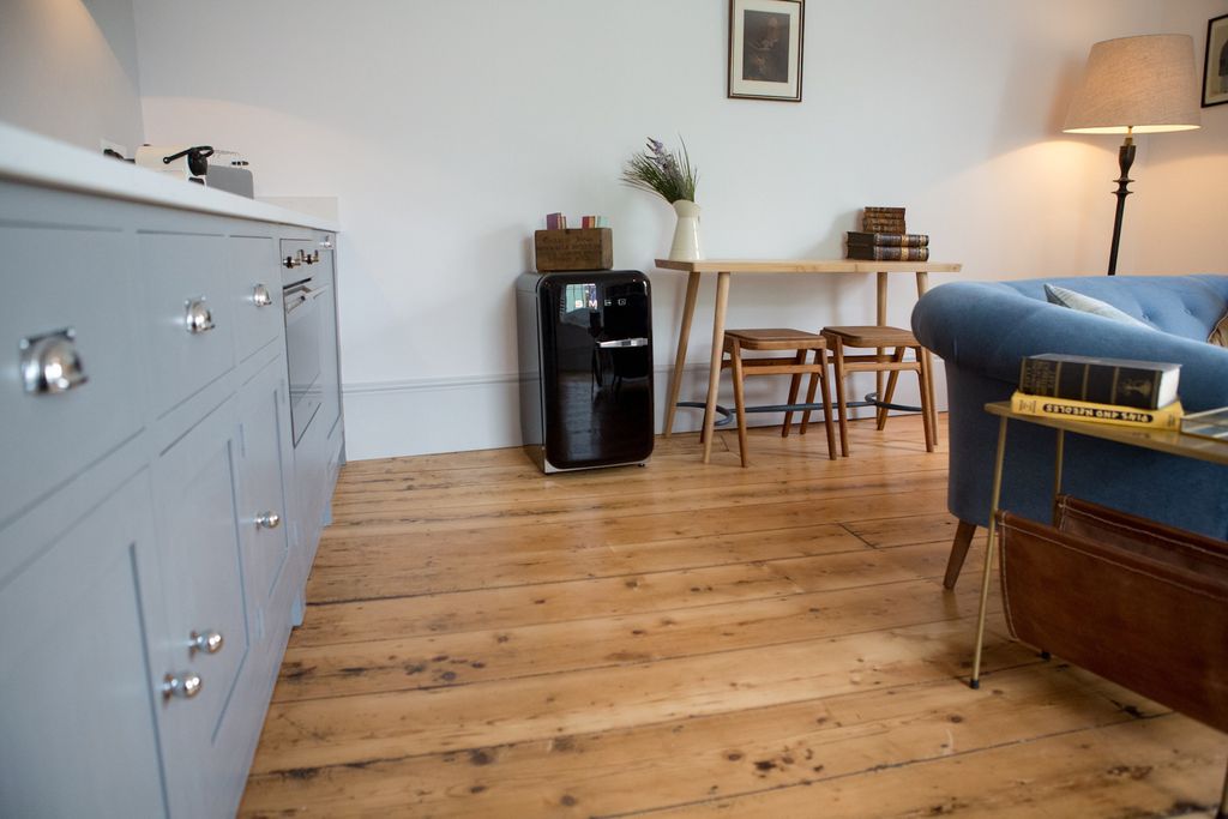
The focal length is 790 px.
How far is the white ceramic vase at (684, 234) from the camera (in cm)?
317.8
